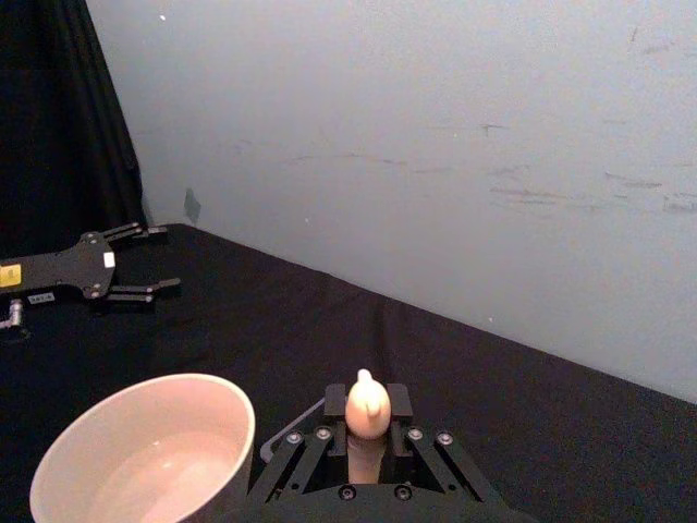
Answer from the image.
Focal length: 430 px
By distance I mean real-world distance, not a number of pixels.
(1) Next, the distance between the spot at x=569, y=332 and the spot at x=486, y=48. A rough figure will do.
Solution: 11 inches.
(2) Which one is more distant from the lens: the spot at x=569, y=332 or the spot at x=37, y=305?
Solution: The spot at x=569, y=332.
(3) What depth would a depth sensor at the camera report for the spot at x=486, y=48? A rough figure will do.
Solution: 15 inches.
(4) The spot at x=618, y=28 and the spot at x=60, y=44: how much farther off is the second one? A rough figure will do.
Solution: 20 inches.
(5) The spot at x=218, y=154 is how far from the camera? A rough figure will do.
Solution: 28 inches.
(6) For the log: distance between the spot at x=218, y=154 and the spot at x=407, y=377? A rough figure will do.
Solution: 20 inches.
